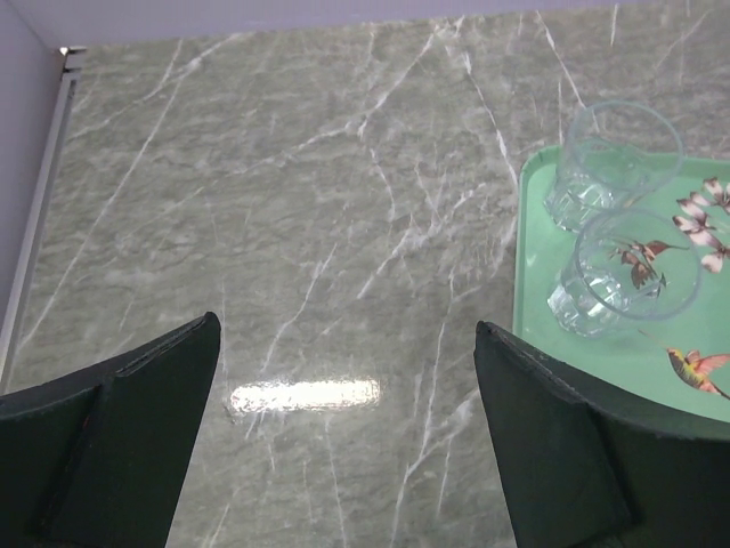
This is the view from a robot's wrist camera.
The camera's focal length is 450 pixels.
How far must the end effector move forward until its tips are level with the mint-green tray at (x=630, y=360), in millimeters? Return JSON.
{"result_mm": 101}
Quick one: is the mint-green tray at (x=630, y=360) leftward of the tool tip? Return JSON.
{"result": false}
